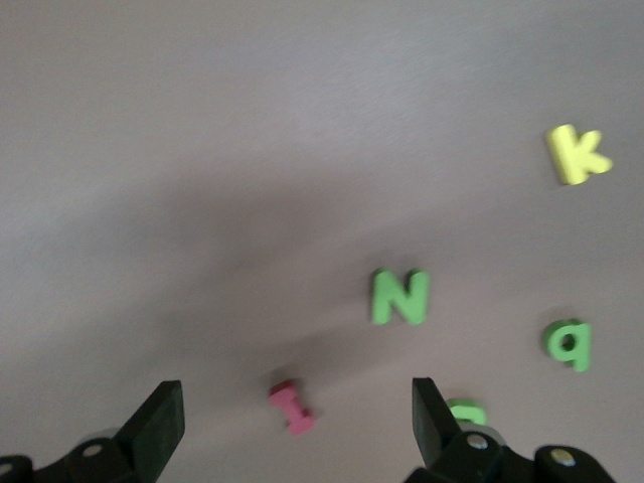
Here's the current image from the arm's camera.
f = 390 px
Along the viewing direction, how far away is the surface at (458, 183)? 21.4 centimetres.
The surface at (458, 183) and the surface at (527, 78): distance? 6.4 centimetres.
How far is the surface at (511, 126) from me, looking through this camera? 20.8 centimetres.
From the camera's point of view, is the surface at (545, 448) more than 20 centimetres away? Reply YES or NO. NO.
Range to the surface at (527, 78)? 20.3 centimetres.
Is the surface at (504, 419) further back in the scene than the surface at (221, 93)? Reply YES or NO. YES.
